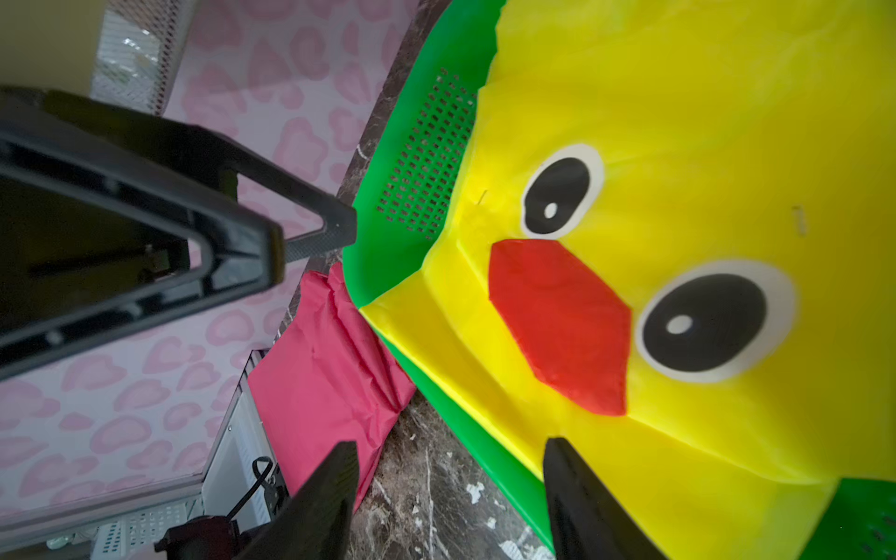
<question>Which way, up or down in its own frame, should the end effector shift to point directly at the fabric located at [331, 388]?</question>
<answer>Down</answer>
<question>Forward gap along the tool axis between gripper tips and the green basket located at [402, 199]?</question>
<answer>Around 23.5cm</answer>
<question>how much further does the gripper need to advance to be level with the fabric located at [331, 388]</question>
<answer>Around 20.9cm</answer>
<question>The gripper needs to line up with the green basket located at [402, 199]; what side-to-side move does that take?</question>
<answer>Left 4.1cm</answer>
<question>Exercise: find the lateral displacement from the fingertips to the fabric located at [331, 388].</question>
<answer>Left 13.2cm</answer>
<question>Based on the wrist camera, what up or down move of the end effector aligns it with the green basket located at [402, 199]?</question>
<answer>Up 1.9cm</answer>
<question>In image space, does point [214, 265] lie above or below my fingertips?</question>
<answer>Above</answer>
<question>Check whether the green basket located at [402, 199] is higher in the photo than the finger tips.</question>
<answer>Yes</answer>
